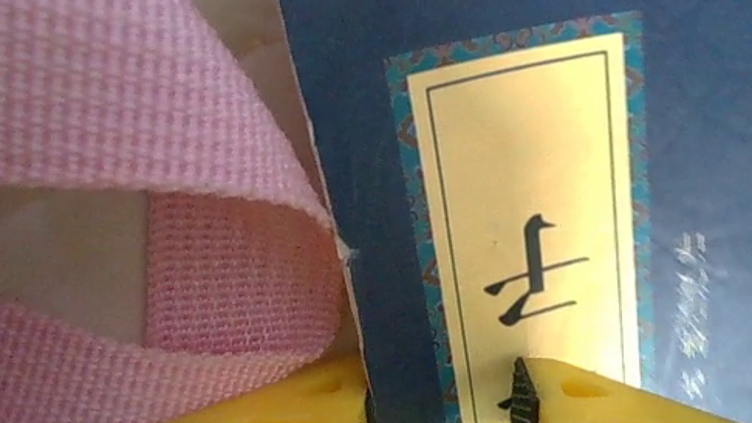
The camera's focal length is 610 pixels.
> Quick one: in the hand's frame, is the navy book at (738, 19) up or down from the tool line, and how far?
Move 4.9cm up.
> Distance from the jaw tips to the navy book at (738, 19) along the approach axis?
Around 3.2cm to go.
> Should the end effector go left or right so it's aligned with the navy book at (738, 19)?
right
